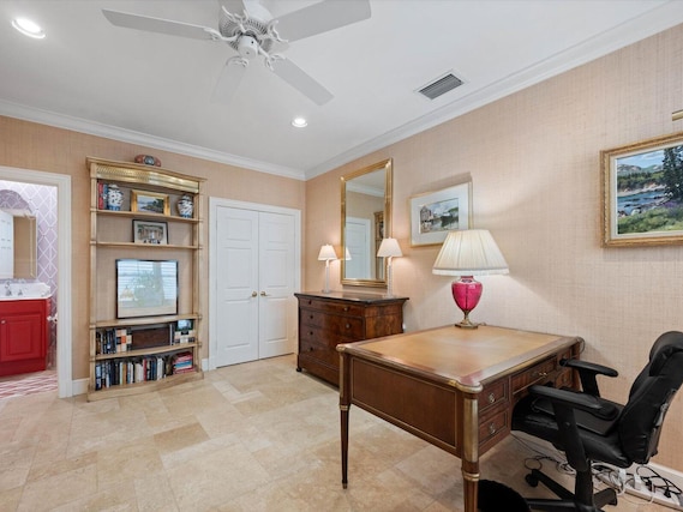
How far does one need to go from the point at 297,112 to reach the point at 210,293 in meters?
2.41

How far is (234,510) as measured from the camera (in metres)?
1.59

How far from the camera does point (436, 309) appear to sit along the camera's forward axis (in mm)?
2921

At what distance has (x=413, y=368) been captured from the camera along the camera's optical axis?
55.4 inches

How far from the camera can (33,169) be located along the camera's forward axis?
9.08ft

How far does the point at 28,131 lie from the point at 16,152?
0.24 m

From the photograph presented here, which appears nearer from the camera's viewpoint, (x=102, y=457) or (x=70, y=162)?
(x=102, y=457)

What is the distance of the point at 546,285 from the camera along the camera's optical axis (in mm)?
2258

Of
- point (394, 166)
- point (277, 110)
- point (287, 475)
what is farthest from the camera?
point (394, 166)

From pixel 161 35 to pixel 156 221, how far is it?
6.89 ft

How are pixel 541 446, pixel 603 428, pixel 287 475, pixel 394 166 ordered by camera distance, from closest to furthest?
pixel 603 428 < pixel 287 475 < pixel 541 446 < pixel 394 166

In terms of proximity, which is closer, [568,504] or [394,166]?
[568,504]

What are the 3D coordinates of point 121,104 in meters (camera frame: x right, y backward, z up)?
(-2.03, -2.72, 1.39)

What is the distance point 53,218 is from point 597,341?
6.15 metres

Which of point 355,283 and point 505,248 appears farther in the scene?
point 355,283

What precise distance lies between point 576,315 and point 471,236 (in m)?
0.84

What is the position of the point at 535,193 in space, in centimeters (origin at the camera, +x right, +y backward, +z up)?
(142, -232, 46)

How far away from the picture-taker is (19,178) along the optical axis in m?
2.71

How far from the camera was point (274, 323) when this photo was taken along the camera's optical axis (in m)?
4.38

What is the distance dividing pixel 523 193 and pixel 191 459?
302 centimetres

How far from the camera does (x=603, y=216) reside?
6.59ft

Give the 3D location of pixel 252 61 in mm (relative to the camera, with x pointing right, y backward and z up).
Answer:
(-639, -2151, 1386)

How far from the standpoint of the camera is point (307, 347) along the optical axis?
3.61 m
